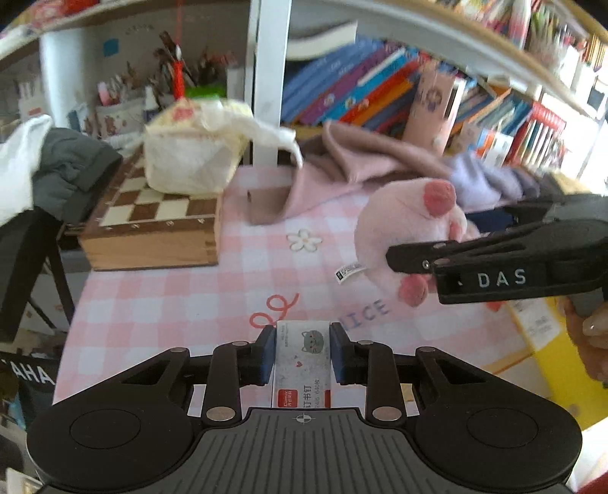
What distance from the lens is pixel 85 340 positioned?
0.190 m

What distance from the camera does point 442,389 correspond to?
66 millimetres

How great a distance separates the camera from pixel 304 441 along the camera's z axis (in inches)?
2.03

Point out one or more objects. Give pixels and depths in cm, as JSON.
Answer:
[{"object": "wooden chessboard box", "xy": [152, 232], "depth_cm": 22.9}, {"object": "plush paw", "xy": [410, 228], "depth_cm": 16.2}, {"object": "small white staple box", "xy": [302, 365], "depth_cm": 12.2}, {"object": "pink checked tablecloth", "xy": [182, 300], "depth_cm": 23.8}, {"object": "tissue pack", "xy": [190, 160], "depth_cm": 23.7}]

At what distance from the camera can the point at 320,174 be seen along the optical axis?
0.354 meters

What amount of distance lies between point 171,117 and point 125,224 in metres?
0.111

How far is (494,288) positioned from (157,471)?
11.6cm

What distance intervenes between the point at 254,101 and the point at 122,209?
23.6 centimetres

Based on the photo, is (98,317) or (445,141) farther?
(445,141)

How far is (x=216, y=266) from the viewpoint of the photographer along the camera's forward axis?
0.893 ft

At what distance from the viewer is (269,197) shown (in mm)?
344

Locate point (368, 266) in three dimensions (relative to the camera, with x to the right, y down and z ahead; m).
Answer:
(0.042, 0.003, 0.185)

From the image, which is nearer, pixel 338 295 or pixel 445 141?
pixel 338 295

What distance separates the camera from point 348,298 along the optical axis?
263mm

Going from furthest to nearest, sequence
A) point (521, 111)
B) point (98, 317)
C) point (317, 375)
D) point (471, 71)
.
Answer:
point (521, 111), point (471, 71), point (98, 317), point (317, 375)

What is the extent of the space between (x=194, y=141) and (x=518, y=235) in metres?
0.252

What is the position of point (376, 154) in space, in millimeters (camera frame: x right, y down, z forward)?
(100, -152, 374)

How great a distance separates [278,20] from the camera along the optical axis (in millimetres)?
270
